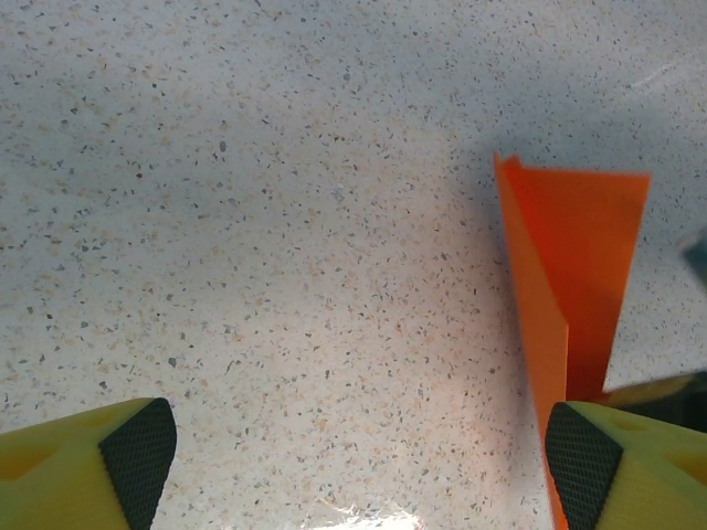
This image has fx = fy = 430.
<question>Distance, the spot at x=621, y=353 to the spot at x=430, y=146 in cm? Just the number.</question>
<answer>20.1</answer>
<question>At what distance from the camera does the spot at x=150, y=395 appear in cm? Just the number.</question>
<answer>18.5</answer>
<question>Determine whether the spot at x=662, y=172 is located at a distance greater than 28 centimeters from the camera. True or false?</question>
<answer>true</answer>
